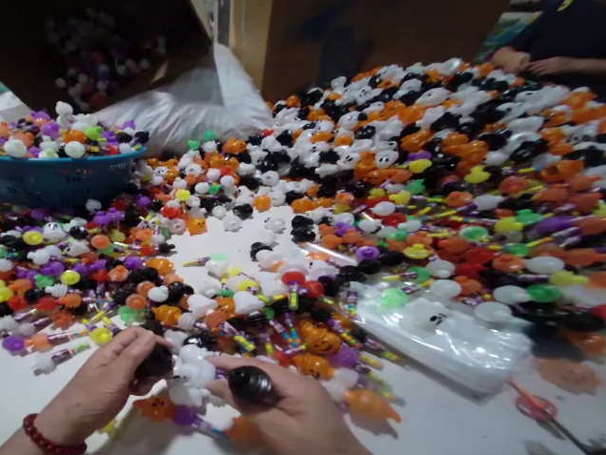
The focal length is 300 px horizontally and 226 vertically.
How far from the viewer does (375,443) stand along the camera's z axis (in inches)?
13.53

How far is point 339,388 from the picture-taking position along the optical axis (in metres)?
0.355

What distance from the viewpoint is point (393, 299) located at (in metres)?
0.496

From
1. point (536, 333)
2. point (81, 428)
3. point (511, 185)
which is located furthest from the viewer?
point (511, 185)

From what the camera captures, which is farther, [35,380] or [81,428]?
[35,380]

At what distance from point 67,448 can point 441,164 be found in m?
0.758

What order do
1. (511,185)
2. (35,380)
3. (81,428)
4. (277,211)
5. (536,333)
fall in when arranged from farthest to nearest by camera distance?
(277,211)
(511,185)
(536,333)
(35,380)
(81,428)

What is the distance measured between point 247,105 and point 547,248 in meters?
0.704

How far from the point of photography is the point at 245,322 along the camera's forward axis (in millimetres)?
382

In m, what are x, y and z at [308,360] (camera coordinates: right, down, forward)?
(0.011, 0.219, 0.385)

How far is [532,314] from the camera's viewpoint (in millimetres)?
542

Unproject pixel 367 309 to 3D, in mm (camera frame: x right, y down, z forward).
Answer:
(87, 157, 486)

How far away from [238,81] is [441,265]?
29.39 inches

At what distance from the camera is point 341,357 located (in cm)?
39.0

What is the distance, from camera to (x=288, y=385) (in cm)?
22.2

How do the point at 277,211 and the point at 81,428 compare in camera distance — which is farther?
the point at 277,211

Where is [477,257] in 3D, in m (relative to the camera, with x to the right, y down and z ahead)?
(0.226, 0.065, 0.560)

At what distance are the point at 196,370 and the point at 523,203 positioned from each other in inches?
24.00

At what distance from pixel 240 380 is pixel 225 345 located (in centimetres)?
19.3

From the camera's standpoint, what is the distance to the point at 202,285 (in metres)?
0.463

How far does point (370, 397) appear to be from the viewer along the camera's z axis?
1.111ft

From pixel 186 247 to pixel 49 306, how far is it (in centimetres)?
29.8

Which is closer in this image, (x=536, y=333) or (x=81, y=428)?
(x=81, y=428)
